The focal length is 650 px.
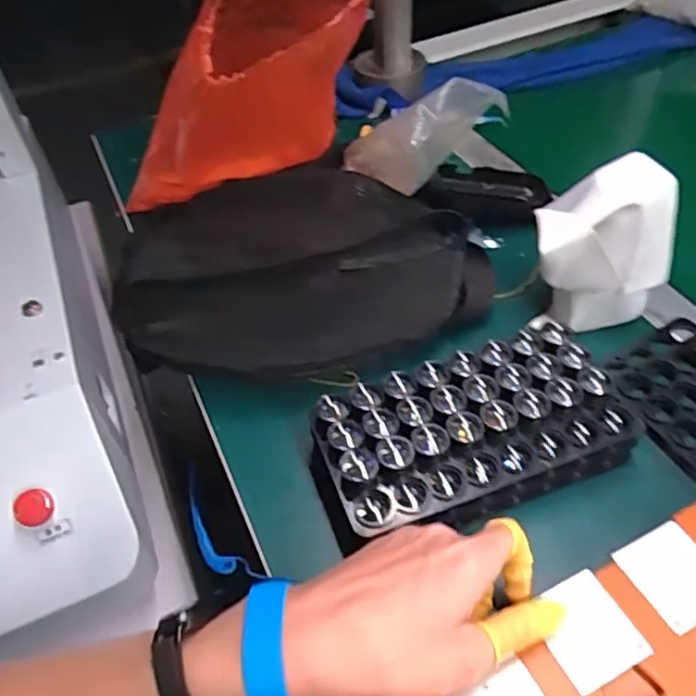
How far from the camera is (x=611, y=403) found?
16.38 inches

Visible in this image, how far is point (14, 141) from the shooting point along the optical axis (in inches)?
29.18

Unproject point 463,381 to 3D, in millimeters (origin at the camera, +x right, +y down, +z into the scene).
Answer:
(75, 22, 424)

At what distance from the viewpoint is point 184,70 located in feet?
1.507

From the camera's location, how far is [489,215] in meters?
0.613

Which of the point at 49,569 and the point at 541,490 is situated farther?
the point at 49,569

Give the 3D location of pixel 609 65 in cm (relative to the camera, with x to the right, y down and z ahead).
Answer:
(32.0, -34.6, 79.4)

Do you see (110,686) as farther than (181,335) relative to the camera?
No

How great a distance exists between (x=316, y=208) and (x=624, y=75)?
0.489m

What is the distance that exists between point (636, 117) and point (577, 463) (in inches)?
25.50

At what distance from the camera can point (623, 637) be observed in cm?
32.7

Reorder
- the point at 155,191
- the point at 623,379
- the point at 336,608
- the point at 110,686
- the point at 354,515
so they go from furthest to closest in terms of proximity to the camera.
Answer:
the point at 155,191 > the point at 623,379 > the point at 354,515 > the point at 110,686 > the point at 336,608

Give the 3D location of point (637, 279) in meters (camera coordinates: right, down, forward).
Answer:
(0.213, -0.050, 0.477)

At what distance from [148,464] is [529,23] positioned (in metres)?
0.767

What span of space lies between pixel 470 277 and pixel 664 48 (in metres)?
0.515

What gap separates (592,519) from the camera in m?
0.425

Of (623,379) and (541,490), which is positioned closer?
(541,490)

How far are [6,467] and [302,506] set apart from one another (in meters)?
0.254

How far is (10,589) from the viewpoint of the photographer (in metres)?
0.524

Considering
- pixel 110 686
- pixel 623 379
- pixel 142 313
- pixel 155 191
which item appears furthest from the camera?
pixel 155 191

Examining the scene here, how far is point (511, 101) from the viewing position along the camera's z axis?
786mm

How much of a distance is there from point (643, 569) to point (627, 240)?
8.83 inches

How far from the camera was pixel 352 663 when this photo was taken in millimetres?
283
